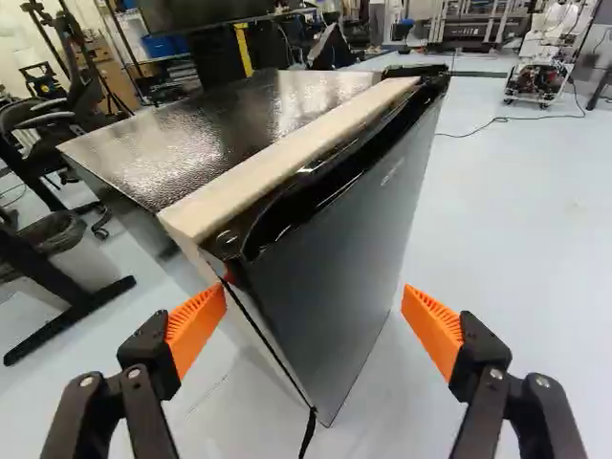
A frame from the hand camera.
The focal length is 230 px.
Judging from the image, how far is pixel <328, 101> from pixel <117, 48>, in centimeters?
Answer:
485.9 cm
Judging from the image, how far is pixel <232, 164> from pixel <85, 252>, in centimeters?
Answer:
121.6 cm
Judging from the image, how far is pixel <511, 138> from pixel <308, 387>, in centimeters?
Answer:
251.8 cm
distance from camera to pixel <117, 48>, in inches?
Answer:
125.7 in
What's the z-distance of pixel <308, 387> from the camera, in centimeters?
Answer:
35.5 cm
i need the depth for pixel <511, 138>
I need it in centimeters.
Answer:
189.7 cm
